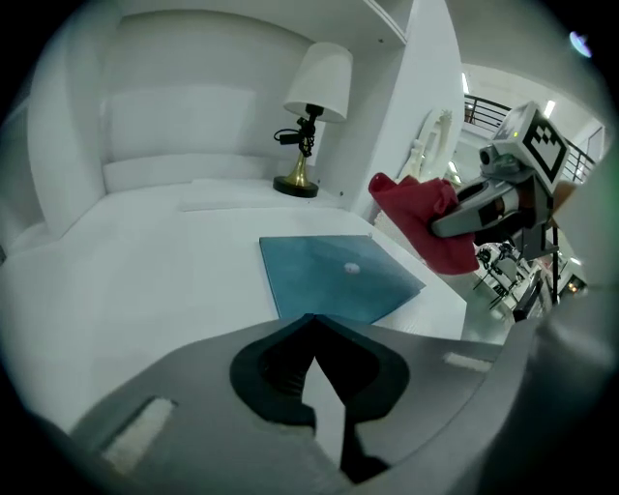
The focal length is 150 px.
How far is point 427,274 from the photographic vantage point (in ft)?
0.796

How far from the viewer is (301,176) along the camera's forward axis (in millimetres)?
371

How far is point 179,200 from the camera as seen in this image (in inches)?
8.52

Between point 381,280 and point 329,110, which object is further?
point 329,110

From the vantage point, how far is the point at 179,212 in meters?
0.201

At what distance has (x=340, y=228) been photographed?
0.977ft

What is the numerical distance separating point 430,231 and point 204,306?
24.1 centimetres

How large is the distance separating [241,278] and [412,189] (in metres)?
0.198

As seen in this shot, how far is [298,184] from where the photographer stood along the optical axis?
36.7 cm

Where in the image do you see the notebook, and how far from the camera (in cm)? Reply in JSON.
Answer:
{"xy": [338, 276], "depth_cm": 16.8}

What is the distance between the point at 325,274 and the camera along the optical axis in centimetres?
16.5

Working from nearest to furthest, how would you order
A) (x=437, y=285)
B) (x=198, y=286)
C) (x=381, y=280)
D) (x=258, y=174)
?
(x=198, y=286), (x=381, y=280), (x=437, y=285), (x=258, y=174)

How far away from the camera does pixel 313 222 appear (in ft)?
0.940

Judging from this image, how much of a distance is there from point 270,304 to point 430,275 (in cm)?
30.3

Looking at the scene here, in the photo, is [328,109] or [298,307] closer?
[298,307]

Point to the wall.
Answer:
(175,117)

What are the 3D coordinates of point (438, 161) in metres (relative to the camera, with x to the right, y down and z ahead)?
(1.119, -0.740, 0.943)

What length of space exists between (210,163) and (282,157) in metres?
0.230

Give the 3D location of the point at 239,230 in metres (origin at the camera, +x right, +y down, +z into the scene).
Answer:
(-0.108, -0.022, 0.204)
